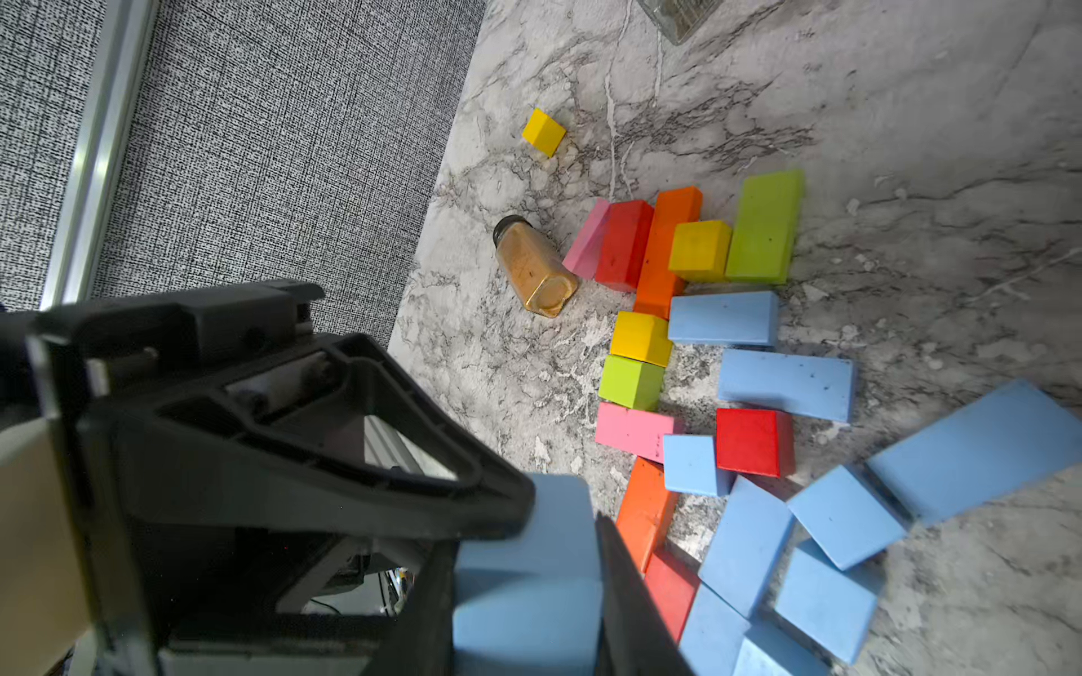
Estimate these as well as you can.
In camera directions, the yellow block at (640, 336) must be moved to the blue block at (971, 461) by 10.0 centimetres to the right, 4.4 centimetres down and 10.8 centimetres back.
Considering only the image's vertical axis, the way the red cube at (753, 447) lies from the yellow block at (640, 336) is down.
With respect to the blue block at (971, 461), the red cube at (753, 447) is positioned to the left in the frame.
